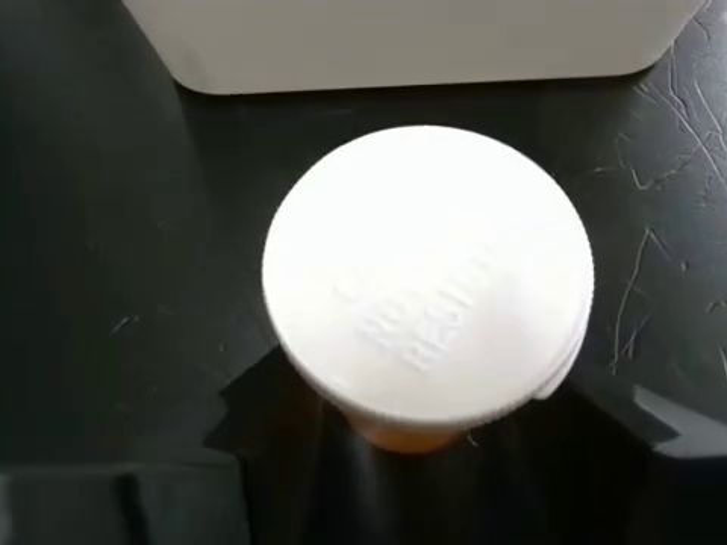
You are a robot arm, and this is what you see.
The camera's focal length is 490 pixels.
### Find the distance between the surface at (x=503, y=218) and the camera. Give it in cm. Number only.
7.0

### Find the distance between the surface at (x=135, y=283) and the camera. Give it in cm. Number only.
13.9

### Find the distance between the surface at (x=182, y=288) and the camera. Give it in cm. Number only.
13.7

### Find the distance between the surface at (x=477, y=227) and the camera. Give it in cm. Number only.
7.0

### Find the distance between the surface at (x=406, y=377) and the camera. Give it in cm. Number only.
6.3

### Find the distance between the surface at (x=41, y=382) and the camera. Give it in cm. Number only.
12.8

